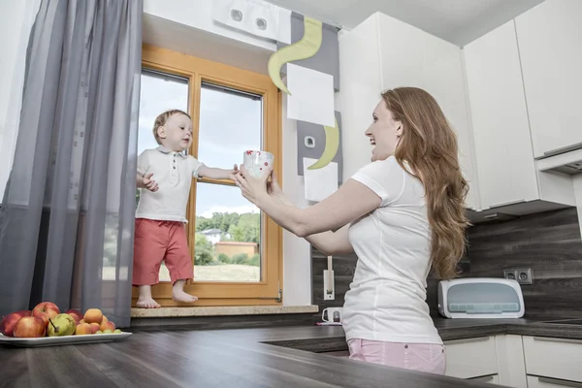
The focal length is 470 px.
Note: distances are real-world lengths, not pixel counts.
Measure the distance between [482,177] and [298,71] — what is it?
3.67ft

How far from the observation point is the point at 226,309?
1936mm

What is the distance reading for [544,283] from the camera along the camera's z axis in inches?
98.1

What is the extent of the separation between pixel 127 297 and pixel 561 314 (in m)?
2.11

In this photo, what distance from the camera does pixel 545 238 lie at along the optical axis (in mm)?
2508

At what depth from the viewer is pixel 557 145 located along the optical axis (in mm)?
2168

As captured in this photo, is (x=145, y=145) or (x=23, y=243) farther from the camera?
(x=145, y=145)

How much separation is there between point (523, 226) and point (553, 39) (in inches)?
39.5

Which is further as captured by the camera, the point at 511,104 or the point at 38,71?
the point at 511,104

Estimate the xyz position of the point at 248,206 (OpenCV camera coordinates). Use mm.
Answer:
(-211, 61, 2342)

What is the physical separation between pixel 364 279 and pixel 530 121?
1617 mm

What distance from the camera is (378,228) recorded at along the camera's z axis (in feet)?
3.75

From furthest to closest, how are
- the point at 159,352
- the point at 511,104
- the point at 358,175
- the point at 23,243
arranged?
the point at 511,104 → the point at 23,243 → the point at 358,175 → the point at 159,352

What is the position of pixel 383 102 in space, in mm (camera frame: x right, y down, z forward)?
(267, -264, 1348)

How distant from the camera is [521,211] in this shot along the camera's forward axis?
2.54 m

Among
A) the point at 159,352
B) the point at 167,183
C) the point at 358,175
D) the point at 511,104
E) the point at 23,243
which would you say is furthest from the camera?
the point at 511,104

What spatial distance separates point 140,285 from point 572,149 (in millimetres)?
1989

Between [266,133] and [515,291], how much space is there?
150 cm

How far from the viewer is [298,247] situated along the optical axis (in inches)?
91.7

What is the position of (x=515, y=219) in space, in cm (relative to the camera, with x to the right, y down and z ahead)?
(128, 15, 267)

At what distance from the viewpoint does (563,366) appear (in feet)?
5.87

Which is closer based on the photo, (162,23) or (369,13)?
(162,23)

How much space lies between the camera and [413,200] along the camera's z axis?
3.77 ft
